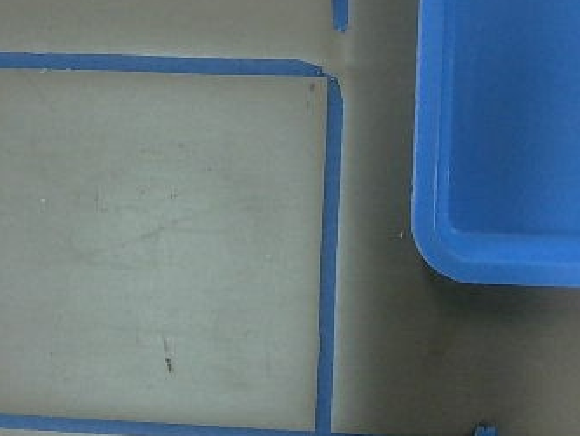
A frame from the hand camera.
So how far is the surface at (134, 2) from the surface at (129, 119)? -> 7.4 cm.
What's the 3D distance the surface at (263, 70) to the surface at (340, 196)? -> 9.3 cm.
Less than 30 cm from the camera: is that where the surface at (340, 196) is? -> No.
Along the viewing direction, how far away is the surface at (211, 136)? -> 51.0 cm.
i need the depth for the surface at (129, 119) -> 51.2 cm.
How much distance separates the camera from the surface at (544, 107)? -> 49.1 cm.
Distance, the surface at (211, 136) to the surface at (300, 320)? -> 13.1 cm.
